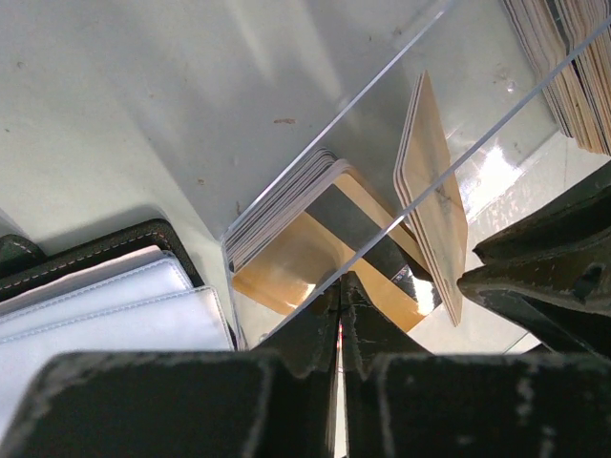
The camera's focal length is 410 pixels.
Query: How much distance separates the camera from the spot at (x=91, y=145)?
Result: ~13.2 cm.
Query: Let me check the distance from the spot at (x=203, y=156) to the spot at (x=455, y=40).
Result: ~10.0 cm.
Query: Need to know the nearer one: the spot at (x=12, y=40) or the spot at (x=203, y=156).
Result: The spot at (x=12, y=40).
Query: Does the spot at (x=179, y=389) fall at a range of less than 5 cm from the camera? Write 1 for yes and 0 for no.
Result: 1
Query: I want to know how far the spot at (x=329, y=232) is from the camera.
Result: ~13.9 cm.
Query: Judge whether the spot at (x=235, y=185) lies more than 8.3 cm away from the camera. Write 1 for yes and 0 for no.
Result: 1
